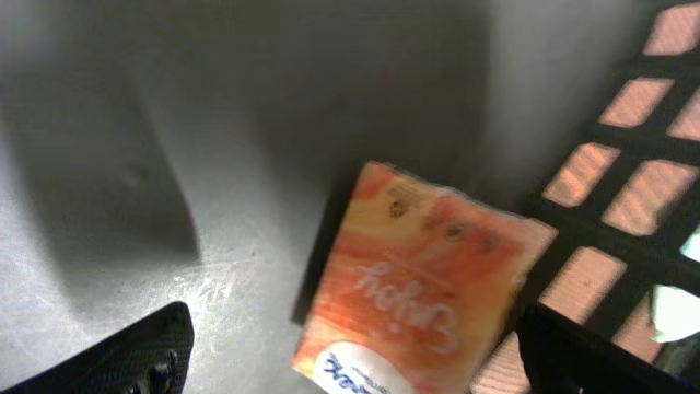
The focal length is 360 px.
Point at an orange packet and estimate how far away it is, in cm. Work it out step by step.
Location: (421, 290)
Endpoints: (326, 262), (499, 330)
Size in pixels = √((499 - 326)² + (330 - 262)²) = 186 px
Physical size ≈ 5.3 cm
Distance = focal length · physical size / size in pixels = 360 · 5.3 / 186 = 10.3 cm
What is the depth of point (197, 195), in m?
0.107
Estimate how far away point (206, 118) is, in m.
0.101
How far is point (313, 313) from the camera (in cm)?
11.5
